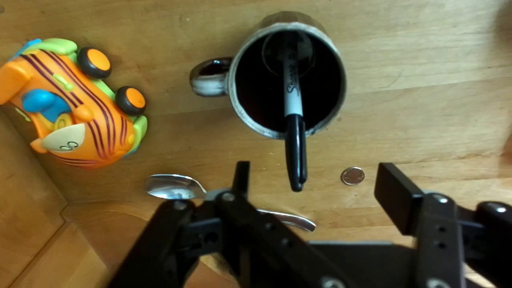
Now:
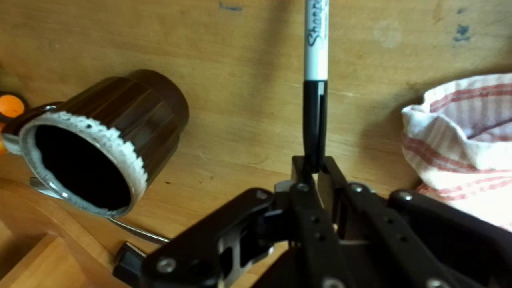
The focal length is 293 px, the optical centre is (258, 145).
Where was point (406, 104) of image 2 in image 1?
out of view
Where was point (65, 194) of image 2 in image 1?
[256, 128]
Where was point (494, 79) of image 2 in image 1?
out of view
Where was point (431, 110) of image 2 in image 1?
out of view
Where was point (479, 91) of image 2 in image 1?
out of view
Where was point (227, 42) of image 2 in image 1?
out of view
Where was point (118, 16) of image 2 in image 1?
out of view
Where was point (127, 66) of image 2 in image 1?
[260, 18]
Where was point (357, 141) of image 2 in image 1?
[491, 28]
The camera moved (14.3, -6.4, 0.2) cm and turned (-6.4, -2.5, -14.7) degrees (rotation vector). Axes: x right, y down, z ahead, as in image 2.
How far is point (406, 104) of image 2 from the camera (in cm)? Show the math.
Same point in image 1: out of view, so can't triangulate
Estimated depth ≈ 18.5 cm
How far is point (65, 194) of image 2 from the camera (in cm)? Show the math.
Same point in image 1: (256, 128)
Lens distortion: small
Corrected for the turn = (256, 128) rotated by (6.4, 2.5, 14.7) degrees = (277, 97)
Disparity in x = 277 - 65 = 212 px
Pixels from centre = 277 - 258 = 19 px
Depth = (focal length * move right - pixels from centre * move ahead) / disparity = (293 * 14.3 - 19 * 0.2) / 212 = (4189.9 - 3.8) / 212 = 4186.1 / 212 = 19.7 cm
